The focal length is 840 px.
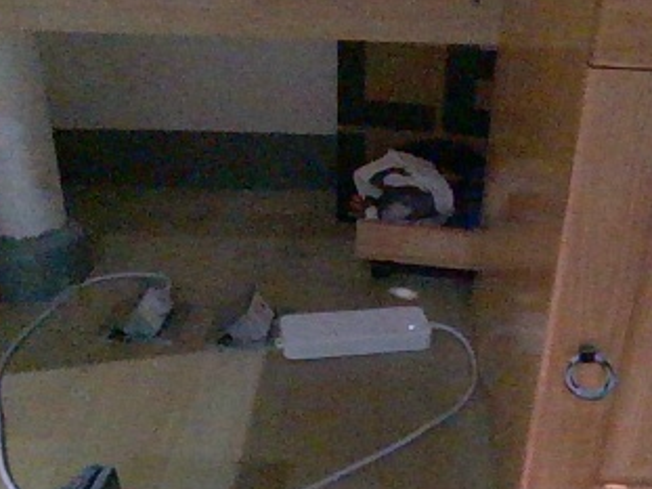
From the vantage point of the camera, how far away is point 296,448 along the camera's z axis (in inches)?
37.82

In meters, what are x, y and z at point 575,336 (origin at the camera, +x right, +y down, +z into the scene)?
(0.208, 0.077, 0.682)

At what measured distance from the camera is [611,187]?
622mm

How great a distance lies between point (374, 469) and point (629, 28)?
0.563 metres

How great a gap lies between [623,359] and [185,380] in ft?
1.910

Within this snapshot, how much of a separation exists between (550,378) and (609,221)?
0.150 metres

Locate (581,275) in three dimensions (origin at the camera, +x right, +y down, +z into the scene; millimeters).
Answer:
(205, 25, 657)

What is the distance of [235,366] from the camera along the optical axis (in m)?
1.096

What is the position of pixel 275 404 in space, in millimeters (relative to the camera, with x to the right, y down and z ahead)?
(-61, 198, 1028)

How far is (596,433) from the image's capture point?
2.340 feet

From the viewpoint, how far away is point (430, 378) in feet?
3.495

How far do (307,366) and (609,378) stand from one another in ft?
1.612

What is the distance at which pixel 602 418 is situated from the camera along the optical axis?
706mm

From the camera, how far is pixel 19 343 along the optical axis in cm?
114.2

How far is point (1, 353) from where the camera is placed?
1097 millimetres

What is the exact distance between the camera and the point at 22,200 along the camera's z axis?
123.6cm
